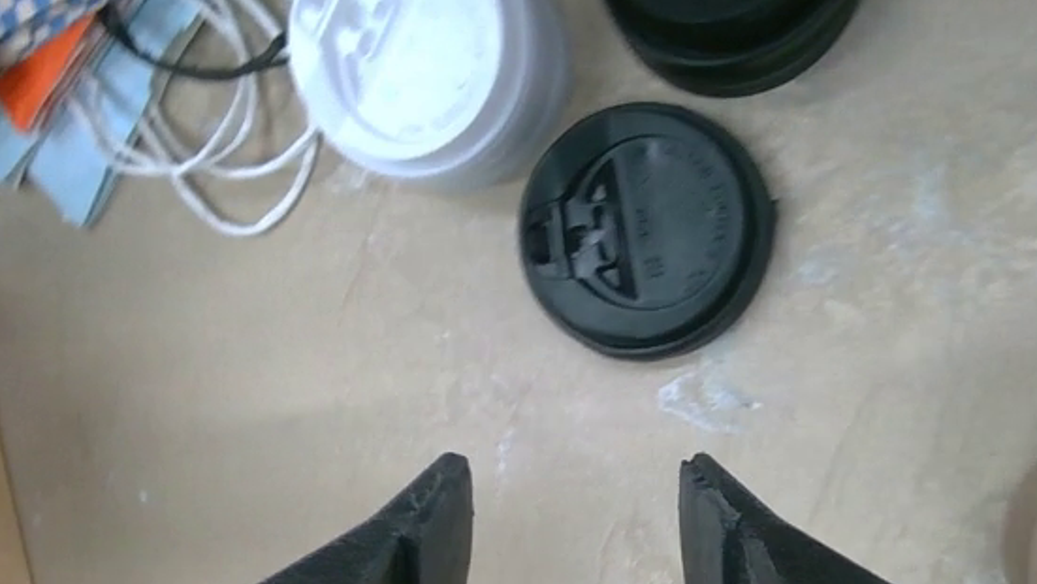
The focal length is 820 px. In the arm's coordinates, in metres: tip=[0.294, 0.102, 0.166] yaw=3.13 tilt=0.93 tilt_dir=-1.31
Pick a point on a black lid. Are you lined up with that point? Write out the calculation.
Black lid: pixel (648, 208)
Where the gripper would land if it went straight down: (726, 423)
Offset right in the image ≈ -0.022 m
Offset up in the image ≈ 0.075 m
Image right, in the arm's axes = (cos(yaw), sin(yaw)) = (cos(3.13), sin(3.13)) = (-1.000, 0.012)
Image up, in the arm's axes = (-sin(yaw), cos(yaw)) = (-0.012, -1.000)
Move = offset right × image right + offset up × image up = -0.022 × (-1.000, 0.012) + 0.075 × (-0.012, -1.000) = (0.021, -0.075) m
Goal = tip + move = (0.294, 0.102) + (0.021, -0.075) = (0.315, 0.027) m
Distance to move = √(0.021² + (-0.075)²) = 0.078 m
Lined up (within 0.02 m)? 0.078 ≥ 0.02, so no
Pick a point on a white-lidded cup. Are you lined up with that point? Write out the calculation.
White-lidded cup: pixel (431, 70)
Where the gripper would land if it went straight down: (726, 423)
Offset right in the image ≈ -0.089 m
Offset up in the image ≈ 0.120 m
Image right, in the arm's axes = (cos(yaw), sin(yaw)) = (cos(3.13), sin(3.13)) = (-1.000, 0.012)
Image up, in the arm's axes = (-sin(yaw), cos(yaw)) = (-0.012, -1.000)
Move = offset right × image right + offset up × image up = -0.089 × (-1.000, 0.012) + 0.120 × (-0.012, -1.000) = (0.088, -0.121) m
Goal = tip + move = (0.294, 0.102) + (0.088, -0.121) = (0.382, -0.019) m
Distance to move = √(0.088² + (-0.121)²) = 0.150 m
Lined up (within 0.02 m)? 0.150 ≥ 0.02, so no
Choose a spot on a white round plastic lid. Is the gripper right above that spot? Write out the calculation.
White round plastic lid: pixel (394, 6)
Where the gripper would land if it went straight down: (726, 423)
Offset right in the image ≈ -0.102 m
Offset up in the image ≈ 0.142 m
Image right, in the arm's axes = (cos(yaw), sin(yaw)) = (cos(3.13), sin(3.13)) = (-1.000, 0.012)
Image up, in the arm's axes = (-sin(yaw), cos(yaw)) = (-0.012, -1.000)
Move = offset right × image right + offset up × image up = -0.102 × (-1.000, 0.012) + 0.142 × (-0.012, -1.000) = (0.100, -0.143) m
Goal = tip + move = (0.294, 0.102) + (0.100, -0.143) = (0.394, -0.041) m
Distance to move = √(0.100² + (-0.143)²) = 0.174 m
Lined up (within 0.02 m)? 0.174 ≥ 0.02, so no
